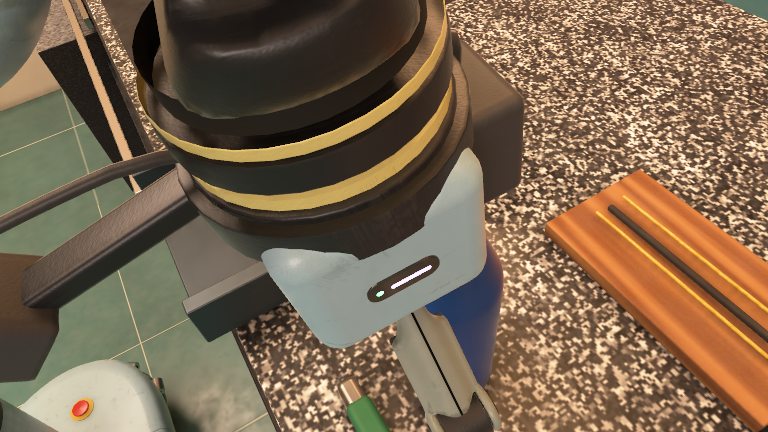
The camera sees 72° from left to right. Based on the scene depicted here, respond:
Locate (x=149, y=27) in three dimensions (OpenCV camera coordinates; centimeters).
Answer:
(-4.7, -3.8, 10.7)

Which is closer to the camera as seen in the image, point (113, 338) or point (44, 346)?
point (44, 346)

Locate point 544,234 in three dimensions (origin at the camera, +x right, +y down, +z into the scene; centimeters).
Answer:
(15.3, 1.8, 50.6)

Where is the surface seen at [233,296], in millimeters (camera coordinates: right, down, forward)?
(-125, 67, 442)

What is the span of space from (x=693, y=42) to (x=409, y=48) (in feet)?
2.369

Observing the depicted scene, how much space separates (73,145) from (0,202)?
32.9 centimetres

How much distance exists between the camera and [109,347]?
1.502 meters

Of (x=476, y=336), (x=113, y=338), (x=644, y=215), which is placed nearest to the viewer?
(x=476, y=336)

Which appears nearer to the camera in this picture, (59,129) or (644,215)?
(644,215)

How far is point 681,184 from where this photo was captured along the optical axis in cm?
52.9

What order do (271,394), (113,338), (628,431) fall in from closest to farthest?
(628,431)
(271,394)
(113,338)

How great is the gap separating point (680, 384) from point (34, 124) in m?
2.510

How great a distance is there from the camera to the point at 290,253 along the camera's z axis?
0.106 m

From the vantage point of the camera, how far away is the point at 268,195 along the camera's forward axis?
3.82 inches

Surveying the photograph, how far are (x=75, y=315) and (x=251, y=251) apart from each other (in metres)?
1.741

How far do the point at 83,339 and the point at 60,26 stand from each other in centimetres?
85.4

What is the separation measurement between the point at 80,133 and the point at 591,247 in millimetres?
2207

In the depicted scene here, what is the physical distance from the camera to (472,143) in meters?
0.123

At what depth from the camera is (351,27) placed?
69 millimetres

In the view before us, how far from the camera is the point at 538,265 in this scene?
48.5cm

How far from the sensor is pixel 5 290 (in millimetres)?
122

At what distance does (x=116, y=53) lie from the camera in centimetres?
78.7

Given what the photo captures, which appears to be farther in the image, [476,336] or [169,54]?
[476,336]
